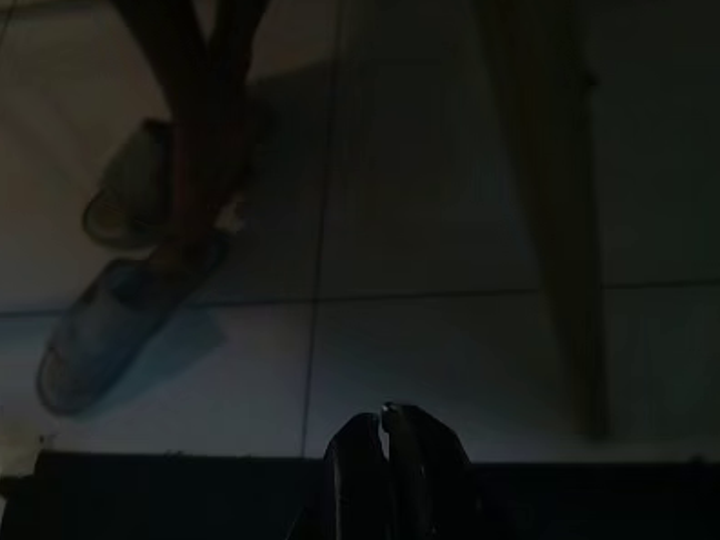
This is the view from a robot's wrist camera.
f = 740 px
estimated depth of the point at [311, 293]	723 millimeters.
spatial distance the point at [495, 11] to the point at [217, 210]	491 millimeters.
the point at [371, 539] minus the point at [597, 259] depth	-356 millimeters.
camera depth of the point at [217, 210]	759 millimeters.
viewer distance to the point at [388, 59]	850 millimeters.
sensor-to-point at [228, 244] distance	766 millimeters.
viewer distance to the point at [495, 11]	316 millimeters.
